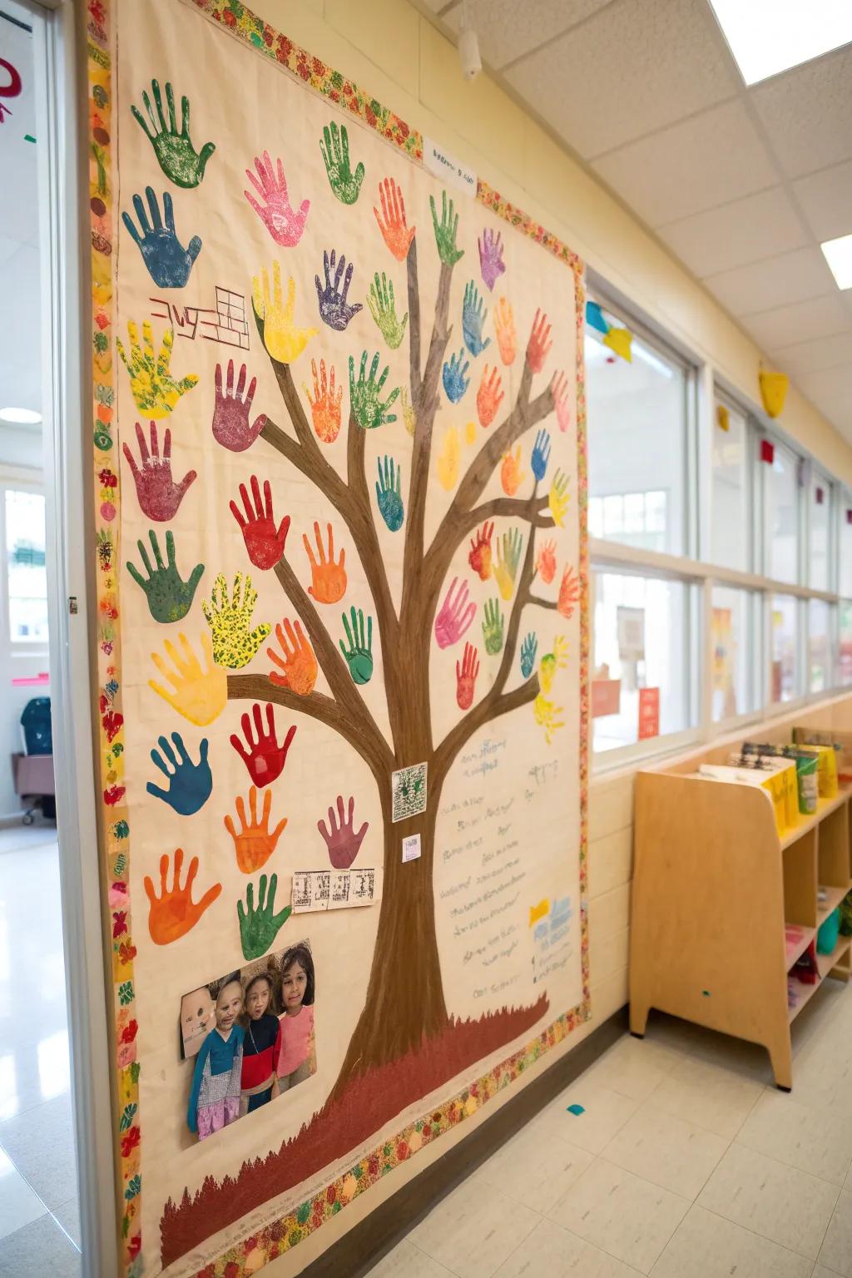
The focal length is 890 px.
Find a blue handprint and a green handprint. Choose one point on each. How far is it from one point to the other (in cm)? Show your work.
Blue handprint: at (161, 242), depth ≈ 118.1 cm
Green handprint: at (171, 140), depth ≈ 119.1 cm
Offset in the image plane ≈ 14.2 cm
Depth offset = 119.1 - 118.1 = 1.0 cm
Straight-line distance = sqrt(offset in the image plane^2 + depth offset^2) = sqrt(14.2^2 + 1.0^2) = 14.2 cm
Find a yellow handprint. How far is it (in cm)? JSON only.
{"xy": [279, 317], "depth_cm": 133.1}
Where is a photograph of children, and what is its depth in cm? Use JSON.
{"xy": [250, 1038], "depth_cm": 128.2}
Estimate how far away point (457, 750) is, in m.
1.676
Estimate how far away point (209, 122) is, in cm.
123.5
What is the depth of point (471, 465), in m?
1.710
